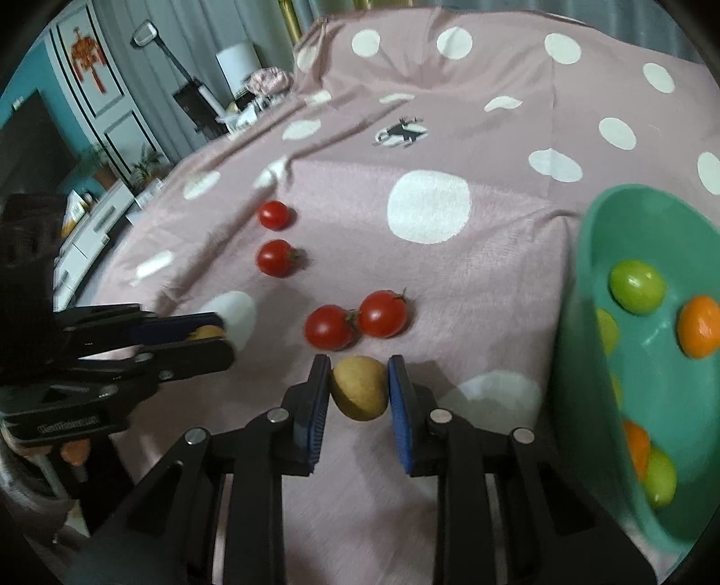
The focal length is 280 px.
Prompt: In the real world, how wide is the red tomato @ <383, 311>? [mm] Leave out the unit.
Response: 28

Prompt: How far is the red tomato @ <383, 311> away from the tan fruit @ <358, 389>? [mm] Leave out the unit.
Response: 60

